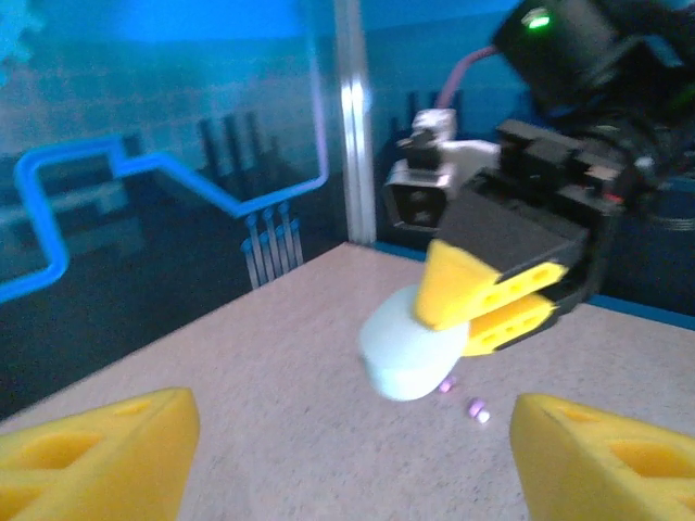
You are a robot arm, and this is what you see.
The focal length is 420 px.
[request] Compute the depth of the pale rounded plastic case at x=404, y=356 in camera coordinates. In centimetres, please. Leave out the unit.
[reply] 17.4
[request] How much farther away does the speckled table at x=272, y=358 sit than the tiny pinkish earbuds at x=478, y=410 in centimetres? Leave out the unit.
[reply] 12.9
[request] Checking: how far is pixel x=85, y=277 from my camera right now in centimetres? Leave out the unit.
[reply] 53.9
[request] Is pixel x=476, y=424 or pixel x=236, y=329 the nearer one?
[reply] pixel x=476, y=424
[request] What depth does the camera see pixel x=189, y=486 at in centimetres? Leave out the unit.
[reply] 39.7
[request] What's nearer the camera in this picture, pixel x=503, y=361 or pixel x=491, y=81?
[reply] pixel x=503, y=361
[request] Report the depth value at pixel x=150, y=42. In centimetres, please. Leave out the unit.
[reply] 54.1
